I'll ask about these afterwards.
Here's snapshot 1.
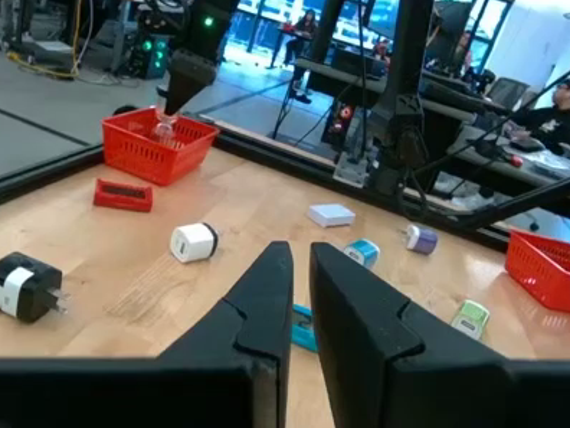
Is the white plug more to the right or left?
Left
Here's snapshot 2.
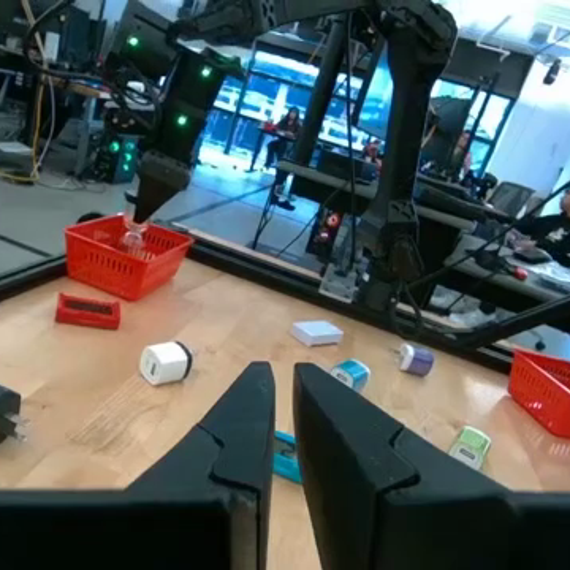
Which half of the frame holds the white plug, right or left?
Left
